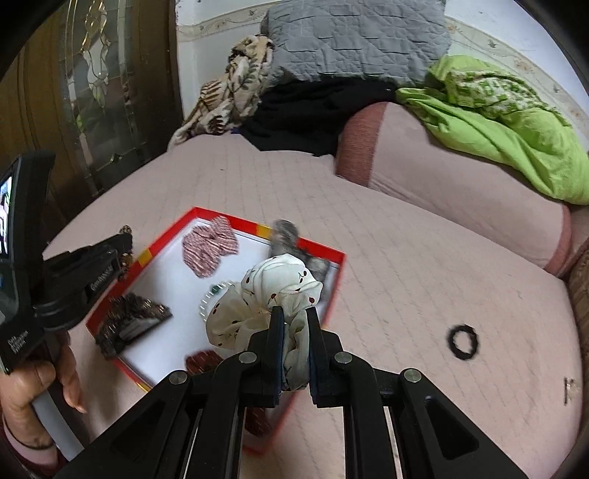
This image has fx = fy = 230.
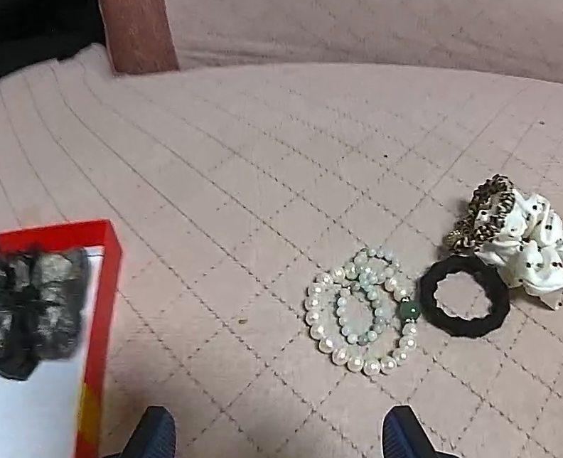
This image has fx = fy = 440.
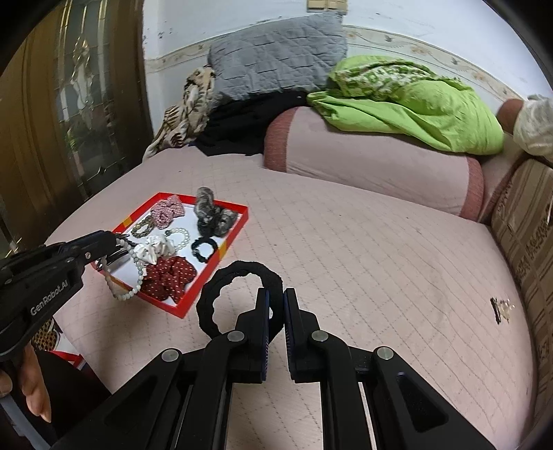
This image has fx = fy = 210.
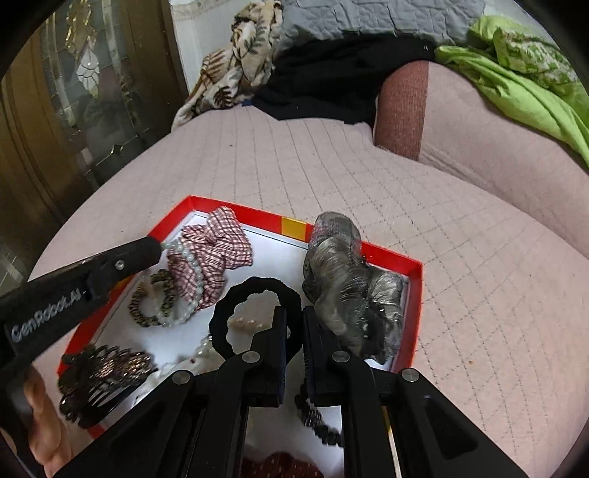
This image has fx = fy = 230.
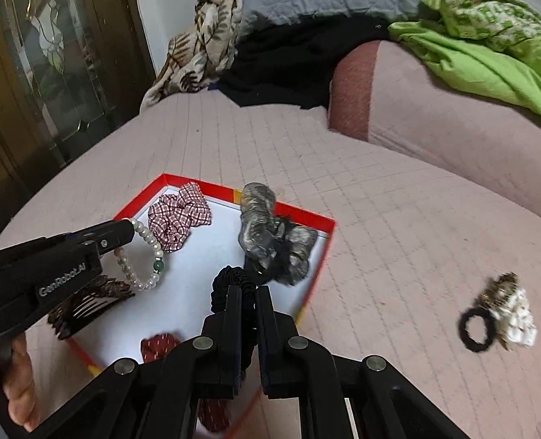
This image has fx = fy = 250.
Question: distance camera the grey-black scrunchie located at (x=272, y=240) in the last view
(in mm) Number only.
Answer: 225

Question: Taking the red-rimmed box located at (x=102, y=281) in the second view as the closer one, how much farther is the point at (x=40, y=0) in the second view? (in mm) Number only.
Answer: 234

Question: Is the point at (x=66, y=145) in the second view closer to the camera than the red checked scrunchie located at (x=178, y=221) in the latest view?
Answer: no

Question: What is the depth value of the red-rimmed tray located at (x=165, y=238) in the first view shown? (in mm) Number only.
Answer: 313

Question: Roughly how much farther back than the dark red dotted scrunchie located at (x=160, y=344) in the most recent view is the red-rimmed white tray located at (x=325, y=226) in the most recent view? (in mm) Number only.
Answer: 108

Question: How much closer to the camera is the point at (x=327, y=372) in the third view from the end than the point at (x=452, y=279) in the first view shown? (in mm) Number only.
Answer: 250

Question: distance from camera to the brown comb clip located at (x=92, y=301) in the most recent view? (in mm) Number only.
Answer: 190

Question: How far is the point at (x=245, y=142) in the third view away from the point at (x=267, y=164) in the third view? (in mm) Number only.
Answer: 140

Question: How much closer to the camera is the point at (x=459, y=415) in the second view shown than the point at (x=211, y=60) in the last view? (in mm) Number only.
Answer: 420

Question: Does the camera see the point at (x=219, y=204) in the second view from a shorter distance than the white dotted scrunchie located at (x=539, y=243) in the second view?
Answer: no

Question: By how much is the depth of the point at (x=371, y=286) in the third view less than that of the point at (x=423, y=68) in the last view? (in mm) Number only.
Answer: 50

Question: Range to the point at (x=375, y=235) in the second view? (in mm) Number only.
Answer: 282

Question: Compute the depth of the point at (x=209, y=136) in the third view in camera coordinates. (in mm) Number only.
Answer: 779

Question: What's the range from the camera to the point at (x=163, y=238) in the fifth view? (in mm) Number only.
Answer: 273

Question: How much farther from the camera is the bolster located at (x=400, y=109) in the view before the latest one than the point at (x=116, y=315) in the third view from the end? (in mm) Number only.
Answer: 72

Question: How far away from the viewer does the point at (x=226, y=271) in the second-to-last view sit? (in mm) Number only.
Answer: 203

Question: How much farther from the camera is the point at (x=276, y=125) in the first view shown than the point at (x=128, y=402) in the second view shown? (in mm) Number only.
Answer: 371

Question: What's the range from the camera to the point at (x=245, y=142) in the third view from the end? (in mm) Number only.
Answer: 748

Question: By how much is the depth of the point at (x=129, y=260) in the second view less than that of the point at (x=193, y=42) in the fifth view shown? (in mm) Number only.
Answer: 309

